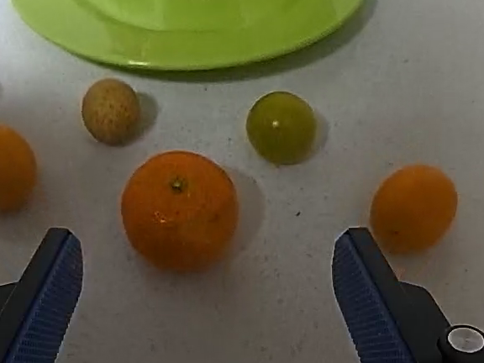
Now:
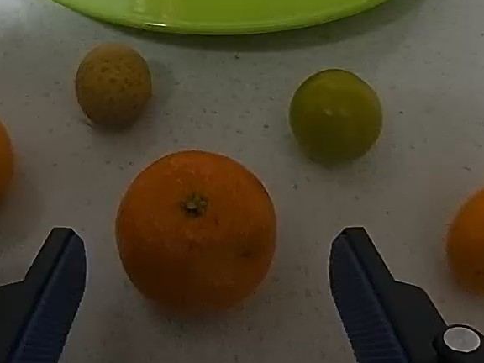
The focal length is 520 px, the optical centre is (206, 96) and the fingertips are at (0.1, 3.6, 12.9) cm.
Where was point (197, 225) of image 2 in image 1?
[181, 199]
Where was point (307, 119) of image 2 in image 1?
[259, 130]
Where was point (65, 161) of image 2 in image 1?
[74, 171]
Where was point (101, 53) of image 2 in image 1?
[101, 85]
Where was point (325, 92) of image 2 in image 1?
[273, 109]
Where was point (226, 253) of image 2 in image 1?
[202, 219]
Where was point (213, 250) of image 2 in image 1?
[193, 217]
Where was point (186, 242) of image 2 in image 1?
[174, 212]
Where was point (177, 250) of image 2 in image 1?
[168, 218]
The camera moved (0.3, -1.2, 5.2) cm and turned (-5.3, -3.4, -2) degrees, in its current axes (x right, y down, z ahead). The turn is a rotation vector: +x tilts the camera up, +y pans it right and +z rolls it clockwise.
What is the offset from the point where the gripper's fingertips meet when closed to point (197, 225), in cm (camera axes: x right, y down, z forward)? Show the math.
In image 1: (181, 199)
Lens distortion: small
With the camera's turn undone = (181, 199) rotated by (5.3, 3.4, 2) degrees = (209, 149)
Parallax in y = 149 - 225 = -76 px
Pixels from centre = 149 - 96 = 53 px
Depth = (focal length * move down - pixels from centre * move ahead) / parallax = (520 * (-1.2) - 53 * 5.2) / (-76) = (-624 - 275.6) / (-76) = -899.6 / (-76) = 11.8 cm
Right of the camera = (x - centre x) * depth / focal length = (197 - 206) * 11.8 / 520 = -0.2 cm
Down from the camera = (y - centre y) * depth / focal length = (225 - 96) * 11.8 / 520 = 2.9 cm
Offset = (right, down, depth) - fingertips = (-0.2, 2.9, 11.8) - (0.1, 3.6, 12.9) = (-0.3, -0.7, -1.1) cm
Would closing now pinch that exact spot? yes
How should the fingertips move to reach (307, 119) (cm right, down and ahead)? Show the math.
In image 1: (259, 130)
Lens distortion: small
With the camera's turn undone = (259, 130) rotated by (5.3, 3.4, 2) degrees = (290, 84)
Parallax in y = 84 - 119 = -35 px
Pixels from centre = 84 - 96 = -12 px
Depth = (focal length * move down - pixels from centre * move ahead) / parallax = (520 * (-1.2) - (-12) * 5.2) / (-35) = (-624 - (-62.4)) / (-35) = -561.6 / (-35) = 16.0 cm
Right of the camera = (x - centre x) * depth / focal length = (307 - 206) * 16.0 / 520 = 3.1 cm
Down from the camera = (y - centre y) * depth / focal length = (119 - 96) * 16.0 / 520 = 0.7 cm
Offset = (right, down, depth) - fingertips = (3.1, 0.7, 16.0) - (0.1, 3.6, 12.9) = (3.0, -2.9, 3.1) cm
Would closing now pinch that exact spot? no
